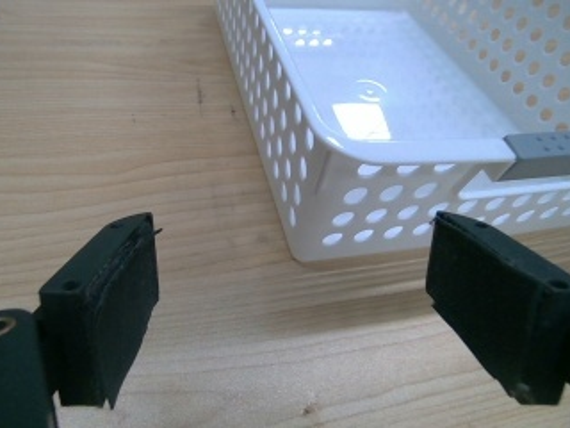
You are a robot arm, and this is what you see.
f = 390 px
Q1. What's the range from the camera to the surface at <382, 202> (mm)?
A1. 156 millimetres from the camera.

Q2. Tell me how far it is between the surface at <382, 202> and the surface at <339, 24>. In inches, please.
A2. approx 10.1 inches

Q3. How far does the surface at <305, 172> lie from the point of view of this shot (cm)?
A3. Maybe 14.9 centimetres.

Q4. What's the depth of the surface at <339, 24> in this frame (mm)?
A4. 352 millimetres, roughly.

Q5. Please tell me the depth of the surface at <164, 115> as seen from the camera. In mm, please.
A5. Close to 241 millimetres.

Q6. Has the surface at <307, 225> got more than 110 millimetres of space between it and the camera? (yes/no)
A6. Yes.

